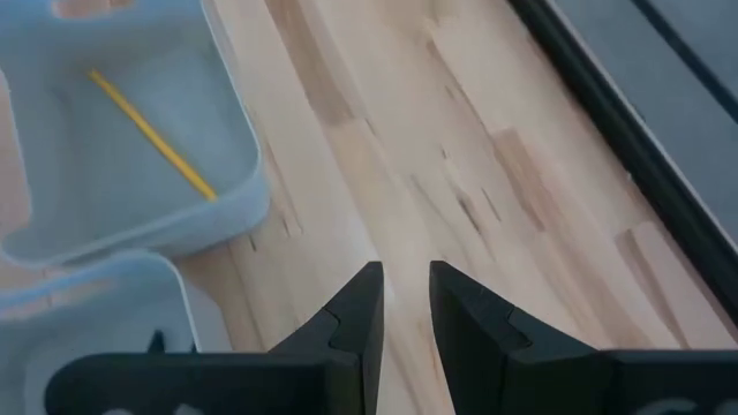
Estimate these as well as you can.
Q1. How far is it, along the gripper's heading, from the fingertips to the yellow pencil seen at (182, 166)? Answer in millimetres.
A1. Approx. 184 millimetres.

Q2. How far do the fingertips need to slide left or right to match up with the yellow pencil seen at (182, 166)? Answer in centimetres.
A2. 15.6 centimetres left.

